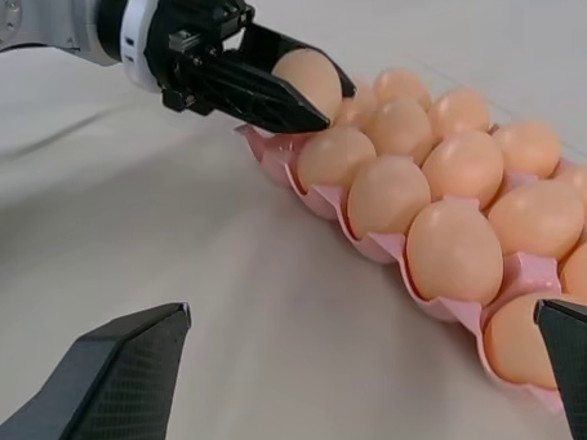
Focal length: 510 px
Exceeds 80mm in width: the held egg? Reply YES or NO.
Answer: NO
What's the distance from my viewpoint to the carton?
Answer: I'd estimate 241mm.
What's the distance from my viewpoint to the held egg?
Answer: Approximately 261mm.
